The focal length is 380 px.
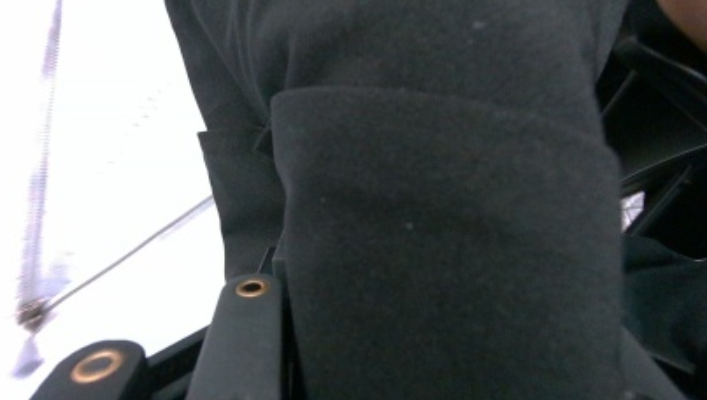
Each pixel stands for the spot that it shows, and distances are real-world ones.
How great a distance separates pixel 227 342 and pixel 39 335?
0.142 metres

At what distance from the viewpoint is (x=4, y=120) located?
17.8cm

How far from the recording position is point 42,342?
154mm

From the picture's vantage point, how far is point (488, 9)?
0.200 feet

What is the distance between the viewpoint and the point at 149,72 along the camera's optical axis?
21.5 centimetres

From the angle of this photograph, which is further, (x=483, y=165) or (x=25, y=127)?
(x=25, y=127)

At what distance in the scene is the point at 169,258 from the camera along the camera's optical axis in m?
0.183

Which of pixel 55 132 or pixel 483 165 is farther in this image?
pixel 55 132

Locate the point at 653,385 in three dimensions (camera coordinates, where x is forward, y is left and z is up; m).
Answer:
(0.059, -0.047, -0.029)

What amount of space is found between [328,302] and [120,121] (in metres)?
0.186

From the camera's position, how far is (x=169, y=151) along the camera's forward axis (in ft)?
0.667

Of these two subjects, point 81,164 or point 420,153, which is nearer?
point 420,153

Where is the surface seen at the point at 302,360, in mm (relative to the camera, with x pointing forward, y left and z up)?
(69, 9, -29)

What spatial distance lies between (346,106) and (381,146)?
0.010 meters

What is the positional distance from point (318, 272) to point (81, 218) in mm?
161

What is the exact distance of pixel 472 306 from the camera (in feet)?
0.188

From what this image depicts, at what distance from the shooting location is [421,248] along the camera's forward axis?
0.060 meters

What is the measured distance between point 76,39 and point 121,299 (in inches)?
5.71

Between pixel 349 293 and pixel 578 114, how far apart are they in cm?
4.8

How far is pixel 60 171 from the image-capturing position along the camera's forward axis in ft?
0.588

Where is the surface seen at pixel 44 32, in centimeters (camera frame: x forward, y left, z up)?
(20.1, 16.4, 8.9)
